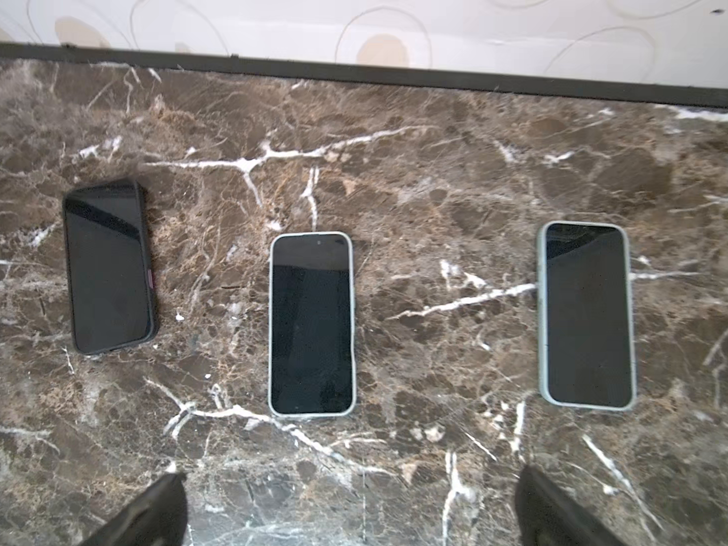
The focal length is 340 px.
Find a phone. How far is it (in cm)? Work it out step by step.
Location: (312, 388)
Endpoints: (269, 324), (353, 324)
Size in the image = 353 - 269 = 84 px
Physical size ≈ 7.4 cm
Depth = focal length * physical size / size in the image = 340 * 7.4 / 84 = 30.0 cm
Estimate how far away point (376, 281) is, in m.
0.31
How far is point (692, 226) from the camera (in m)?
0.31
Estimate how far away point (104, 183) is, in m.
0.32
